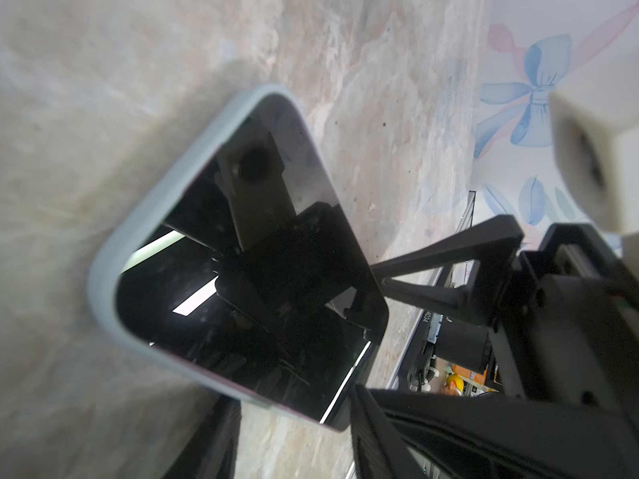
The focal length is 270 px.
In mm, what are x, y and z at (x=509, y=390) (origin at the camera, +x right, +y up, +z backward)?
(92, -69, -139)

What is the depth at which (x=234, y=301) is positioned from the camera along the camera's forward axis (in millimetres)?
76

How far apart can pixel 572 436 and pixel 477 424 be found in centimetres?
2.2

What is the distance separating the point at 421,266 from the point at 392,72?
4.11 inches

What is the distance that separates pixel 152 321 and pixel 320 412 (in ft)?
0.30

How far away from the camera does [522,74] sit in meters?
0.45

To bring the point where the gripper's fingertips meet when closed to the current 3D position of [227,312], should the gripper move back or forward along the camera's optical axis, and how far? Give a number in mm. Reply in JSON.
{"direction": "back", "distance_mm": 17}

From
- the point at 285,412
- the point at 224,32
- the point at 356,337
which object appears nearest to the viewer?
the point at 224,32

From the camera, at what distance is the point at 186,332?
0.07 meters

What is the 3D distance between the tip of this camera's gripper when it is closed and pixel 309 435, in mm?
76

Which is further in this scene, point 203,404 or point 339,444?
point 339,444

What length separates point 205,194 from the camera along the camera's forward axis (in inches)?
2.57

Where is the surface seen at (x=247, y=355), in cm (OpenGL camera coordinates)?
(-2.3, -3.4, -8.2)

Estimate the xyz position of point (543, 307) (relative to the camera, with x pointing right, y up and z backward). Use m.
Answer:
(0.093, -0.027, -0.122)

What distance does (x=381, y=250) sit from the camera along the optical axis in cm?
19.4

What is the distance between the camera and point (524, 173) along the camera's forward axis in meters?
0.51

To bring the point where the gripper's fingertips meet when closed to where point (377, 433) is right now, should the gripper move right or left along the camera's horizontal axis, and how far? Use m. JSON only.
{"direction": "right", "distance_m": 0.025}

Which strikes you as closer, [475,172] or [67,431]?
[67,431]

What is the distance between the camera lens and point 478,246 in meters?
0.14

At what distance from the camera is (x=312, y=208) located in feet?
0.32

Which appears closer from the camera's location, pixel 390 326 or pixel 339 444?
pixel 339 444

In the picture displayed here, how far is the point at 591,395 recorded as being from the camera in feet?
0.31

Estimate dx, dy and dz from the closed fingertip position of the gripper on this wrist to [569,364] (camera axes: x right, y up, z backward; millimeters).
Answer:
(100, 10, -13)

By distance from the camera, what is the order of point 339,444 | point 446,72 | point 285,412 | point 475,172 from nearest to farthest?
point 285,412 < point 339,444 < point 446,72 < point 475,172

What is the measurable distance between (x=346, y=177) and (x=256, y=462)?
128 mm

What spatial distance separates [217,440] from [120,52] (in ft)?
0.28
